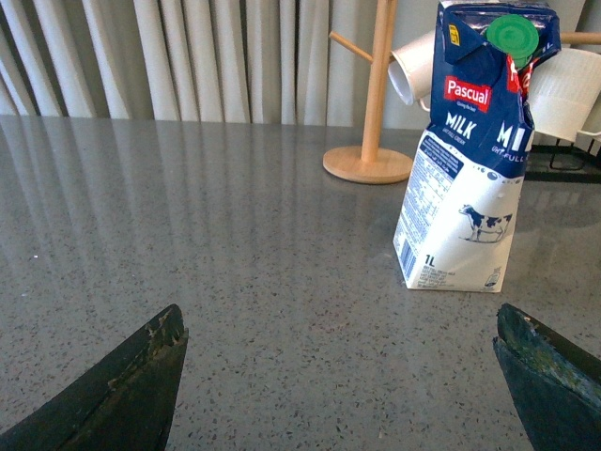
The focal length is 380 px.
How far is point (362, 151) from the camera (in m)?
0.52
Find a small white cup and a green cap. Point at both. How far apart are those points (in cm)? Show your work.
Small white cup: at (566, 82), depth ≈ 43.6 cm
Green cap: at (510, 32), depth ≈ 21.5 cm
Difference in the image plane ≈ 20.0 cm
Depth difference = 43.6 − 21.5 = 22.1 cm
Distance = √(difference in the image plane² + depth difference²) = √(20.0² + 22.1²) = 29.8 cm
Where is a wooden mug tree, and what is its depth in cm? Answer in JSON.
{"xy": [366, 163], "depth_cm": 51.0}
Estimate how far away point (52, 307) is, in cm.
25.9
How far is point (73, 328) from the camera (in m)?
0.24
